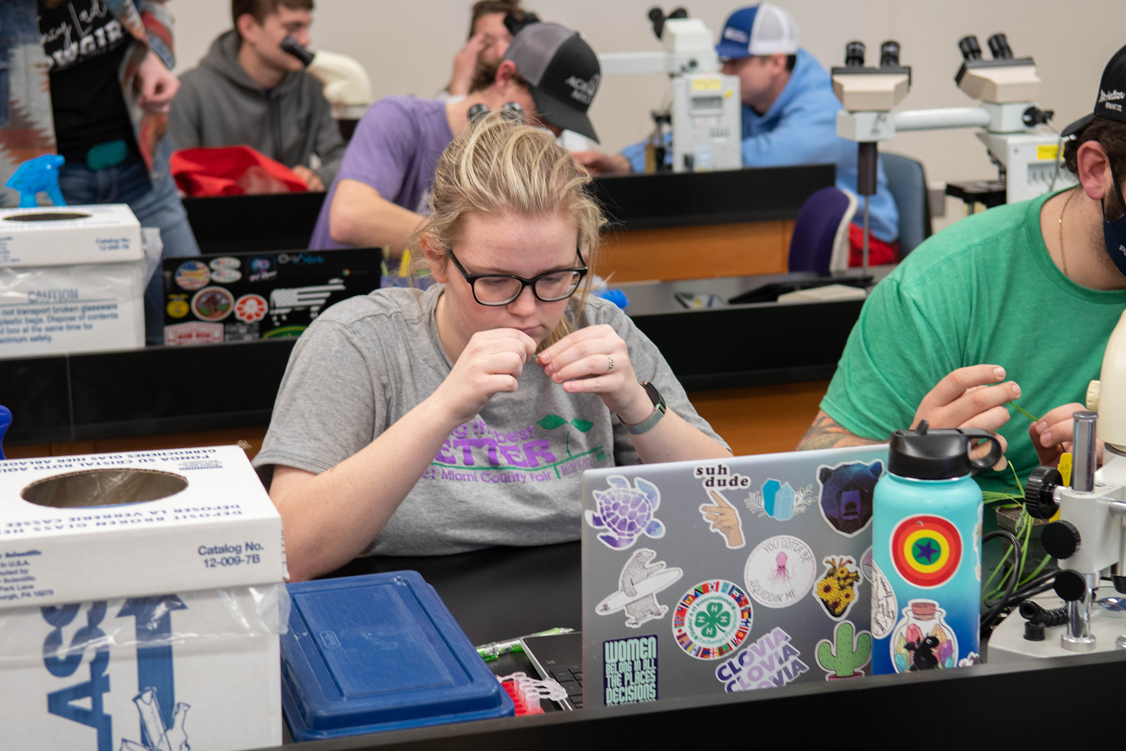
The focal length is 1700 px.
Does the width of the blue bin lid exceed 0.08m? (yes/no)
yes
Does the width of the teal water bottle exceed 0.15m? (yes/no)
no
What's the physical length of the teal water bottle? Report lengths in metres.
0.20
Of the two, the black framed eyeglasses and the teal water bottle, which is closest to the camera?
teal water bottle
